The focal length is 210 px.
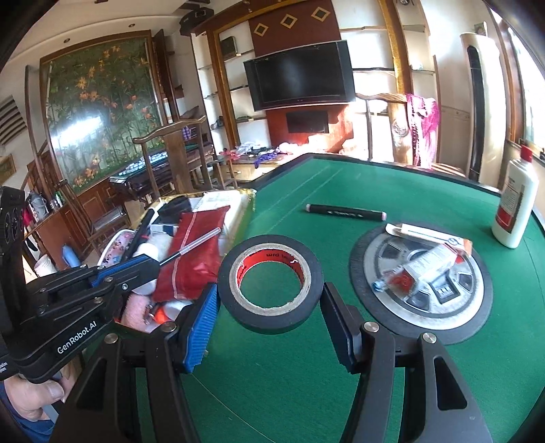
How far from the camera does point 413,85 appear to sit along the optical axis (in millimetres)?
1216

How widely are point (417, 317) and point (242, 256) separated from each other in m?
0.200

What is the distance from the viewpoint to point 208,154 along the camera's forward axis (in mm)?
1747

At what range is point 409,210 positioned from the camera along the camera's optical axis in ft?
1.121

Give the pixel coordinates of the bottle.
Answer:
[516,201]

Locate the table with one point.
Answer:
[307, 375]

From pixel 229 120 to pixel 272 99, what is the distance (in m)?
0.775

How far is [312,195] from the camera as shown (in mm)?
453

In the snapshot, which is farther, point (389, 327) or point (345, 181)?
point (345, 181)

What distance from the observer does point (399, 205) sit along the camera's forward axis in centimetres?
36.2

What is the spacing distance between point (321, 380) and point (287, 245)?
13.1 cm

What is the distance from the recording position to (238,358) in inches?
7.19

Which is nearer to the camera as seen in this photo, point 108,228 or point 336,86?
point 108,228

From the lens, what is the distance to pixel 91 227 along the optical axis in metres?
1.387

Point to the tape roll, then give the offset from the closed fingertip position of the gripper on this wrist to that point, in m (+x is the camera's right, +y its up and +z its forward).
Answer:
(271, 315), offset (0.000, -0.007, -0.026)

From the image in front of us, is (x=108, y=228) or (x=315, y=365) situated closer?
(x=315, y=365)

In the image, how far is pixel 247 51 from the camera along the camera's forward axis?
6.259ft

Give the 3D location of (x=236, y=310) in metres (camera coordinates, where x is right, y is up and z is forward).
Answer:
(-0.018, -0.042, 0.105)

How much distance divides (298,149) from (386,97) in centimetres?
154.6

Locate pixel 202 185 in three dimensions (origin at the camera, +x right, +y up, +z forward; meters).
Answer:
(-0.471, 0.324, 1.401)
